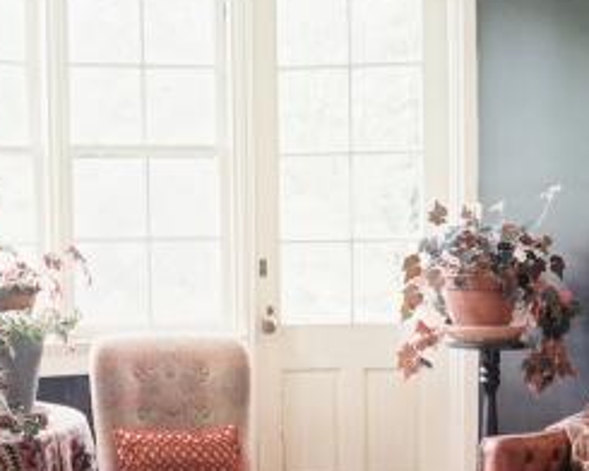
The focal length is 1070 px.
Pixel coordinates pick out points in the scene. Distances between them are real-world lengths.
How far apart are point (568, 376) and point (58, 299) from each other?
201 centimetres

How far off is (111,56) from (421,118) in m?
1.37

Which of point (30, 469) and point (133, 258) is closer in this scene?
point (30, 469)

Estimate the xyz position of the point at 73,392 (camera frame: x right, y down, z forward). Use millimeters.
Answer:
(-932, 663, 4424)

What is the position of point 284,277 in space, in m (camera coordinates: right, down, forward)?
(-0.05, 0.19, 4.77)

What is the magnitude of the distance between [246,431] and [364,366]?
80 centimetres

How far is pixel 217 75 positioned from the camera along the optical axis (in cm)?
479

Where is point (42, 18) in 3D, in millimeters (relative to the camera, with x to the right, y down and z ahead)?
(-1069, -921, 4529)

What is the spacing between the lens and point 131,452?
383 cm

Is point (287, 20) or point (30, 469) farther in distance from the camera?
point (287, 20)

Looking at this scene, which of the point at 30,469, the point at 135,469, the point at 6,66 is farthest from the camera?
the point at 6,66

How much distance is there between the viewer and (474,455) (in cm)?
464

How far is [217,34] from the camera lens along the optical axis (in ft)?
15.7

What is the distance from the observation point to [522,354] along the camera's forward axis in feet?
14.8

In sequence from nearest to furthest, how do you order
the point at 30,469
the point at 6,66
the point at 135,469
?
the point at 30,469
the point at 135,469
the point at 6,66

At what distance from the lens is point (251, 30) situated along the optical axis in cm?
477

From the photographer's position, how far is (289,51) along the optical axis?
4.84m

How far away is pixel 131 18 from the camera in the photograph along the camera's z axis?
471 centimetres

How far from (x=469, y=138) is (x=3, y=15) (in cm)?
205

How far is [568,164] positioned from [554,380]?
87 centimetres

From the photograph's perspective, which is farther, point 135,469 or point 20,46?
point 20,46

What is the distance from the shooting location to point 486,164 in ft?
15.6

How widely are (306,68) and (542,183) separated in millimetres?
1117
